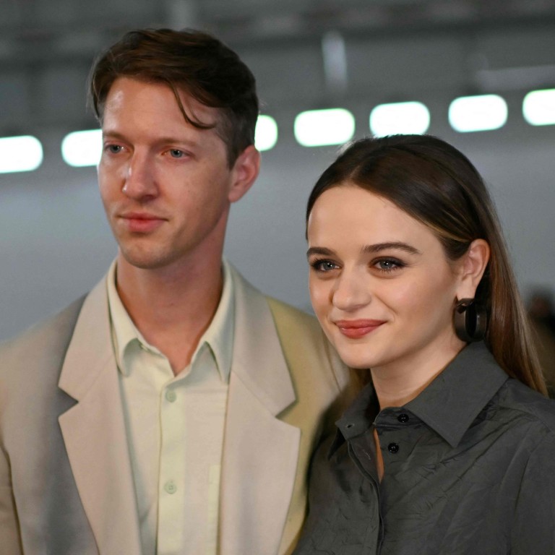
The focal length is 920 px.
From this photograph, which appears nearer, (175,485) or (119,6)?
(175,485)

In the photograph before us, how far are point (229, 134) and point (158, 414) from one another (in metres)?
0.64

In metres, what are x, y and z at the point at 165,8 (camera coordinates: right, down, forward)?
(-0.62, -1.49, 5.11)

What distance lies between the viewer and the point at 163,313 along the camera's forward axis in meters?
2.06

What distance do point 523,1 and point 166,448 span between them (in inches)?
177

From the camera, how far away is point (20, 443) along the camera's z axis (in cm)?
184

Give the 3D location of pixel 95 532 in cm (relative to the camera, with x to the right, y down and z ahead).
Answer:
(-36, 50, 182)

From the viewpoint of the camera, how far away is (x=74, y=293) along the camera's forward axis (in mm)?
7945

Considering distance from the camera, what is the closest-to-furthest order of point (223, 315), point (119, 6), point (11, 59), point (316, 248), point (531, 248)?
point (316, 248), point (223, 315), point (119, 6), point (11, 59), point (531, 248)

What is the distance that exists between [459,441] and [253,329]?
0.61 meters

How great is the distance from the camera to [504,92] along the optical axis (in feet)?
21.4

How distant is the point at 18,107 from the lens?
6379mm

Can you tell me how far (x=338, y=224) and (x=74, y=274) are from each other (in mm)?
6471

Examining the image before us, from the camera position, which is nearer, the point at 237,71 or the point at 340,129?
the point at 237,71

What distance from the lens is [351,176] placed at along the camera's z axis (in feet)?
5.75

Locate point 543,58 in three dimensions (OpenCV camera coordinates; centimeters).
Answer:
(176, -145, 610)

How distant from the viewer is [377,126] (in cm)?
642

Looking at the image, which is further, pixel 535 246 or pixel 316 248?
pixel 535 246

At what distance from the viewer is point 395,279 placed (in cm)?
166

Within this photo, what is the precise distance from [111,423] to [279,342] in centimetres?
42

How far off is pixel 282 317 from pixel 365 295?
0.50 meters

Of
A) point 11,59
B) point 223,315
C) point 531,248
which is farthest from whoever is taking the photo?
point 531,248

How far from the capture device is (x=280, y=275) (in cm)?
791
